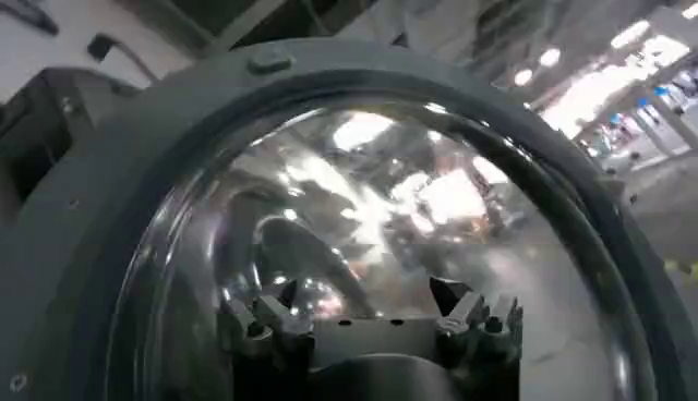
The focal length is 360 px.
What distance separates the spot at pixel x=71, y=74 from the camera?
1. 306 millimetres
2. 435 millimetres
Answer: 2. 435 millimetres
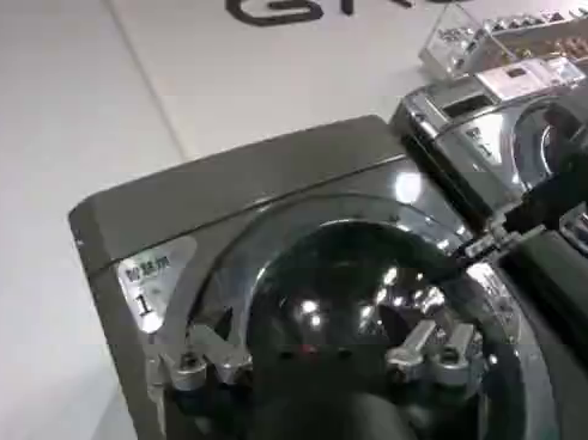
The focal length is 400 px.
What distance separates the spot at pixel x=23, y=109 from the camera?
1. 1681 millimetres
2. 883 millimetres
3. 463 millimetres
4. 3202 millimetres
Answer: 1. 1681 millimetres
